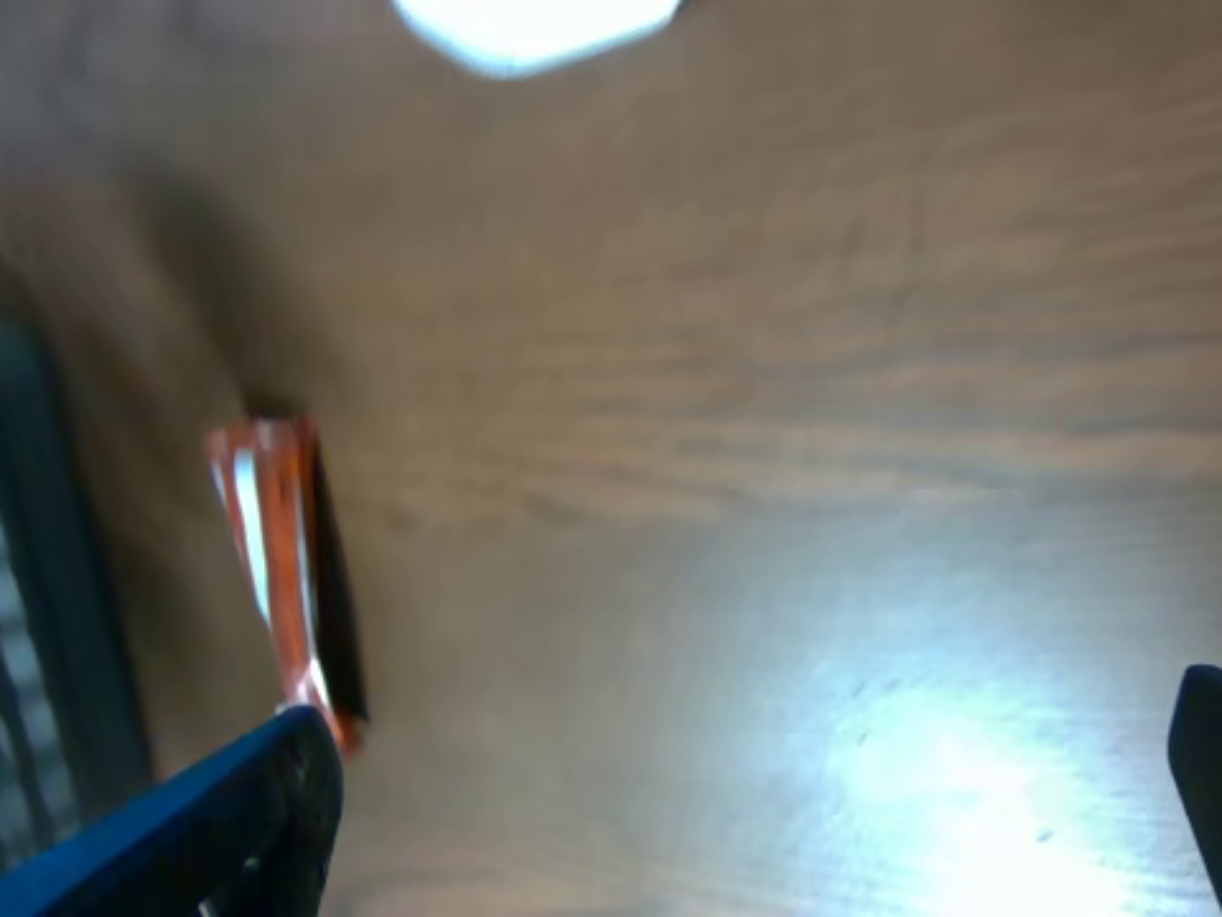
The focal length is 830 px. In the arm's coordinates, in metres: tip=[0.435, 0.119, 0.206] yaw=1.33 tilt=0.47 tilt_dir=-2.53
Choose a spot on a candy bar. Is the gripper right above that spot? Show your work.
Candy bar: pixel (283, 574)
Where the gripper would land: (949, 481)
Gap right in the picture ≈ -0.297 m
Gap up in the picture ≈ -0.058 m
Picture right, in the arm's axes = (cos(yaw), sin(yaw)) = (cos(1.33), sin(1.33)) = (0.238, 0.971)
Picture up, in the arm's axes = (-sin(yaw), cos(yaw)) = (-0.971, 0.238)
Move = gap right × picture right + gap up × picture up = -0.297 × (0.238, 0.971) + (-0.058) × (-0.971, 0.238) = (-0.014, -0.302) m
Target = tip + move = (0.435, 0.119) + (-0.014, -0.302) = (0.421, -0.183) m
Length of the move = √((-0.014)² + (-0.302)²) = 0.302 m
Lined up (within 0.02 m)? 0.302 ≥ 0.02, so no
